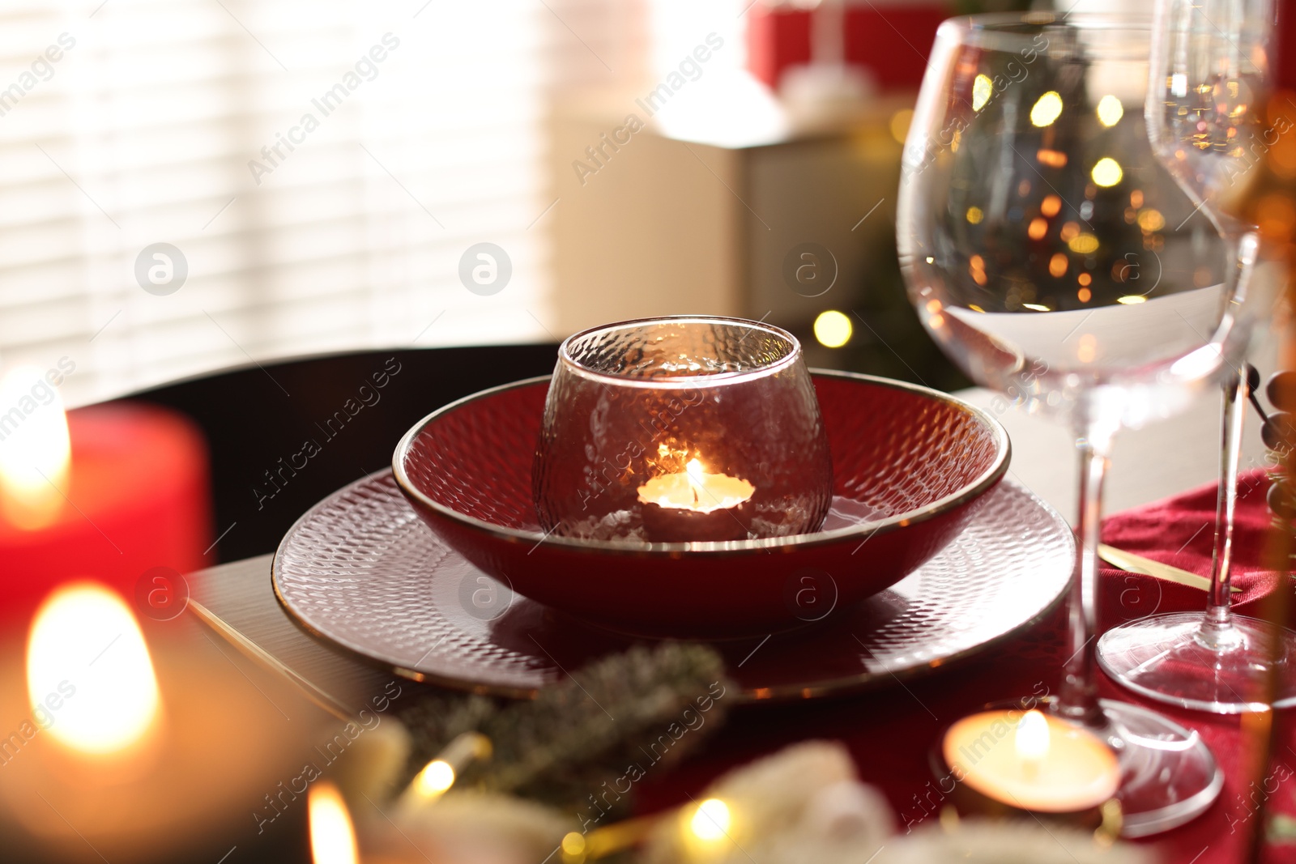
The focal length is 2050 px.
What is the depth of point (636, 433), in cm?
62.0
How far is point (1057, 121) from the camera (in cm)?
51.8
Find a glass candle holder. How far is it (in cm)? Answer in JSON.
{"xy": [680, 436], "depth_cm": 61.9}
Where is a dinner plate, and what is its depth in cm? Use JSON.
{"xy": [538, 647], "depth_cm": 60.1}
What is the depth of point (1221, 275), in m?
0.51
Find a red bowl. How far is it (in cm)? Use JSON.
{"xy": [713, 583], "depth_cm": 57.2}
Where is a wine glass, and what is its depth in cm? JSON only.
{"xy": [1072, 291], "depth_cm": 52.2}
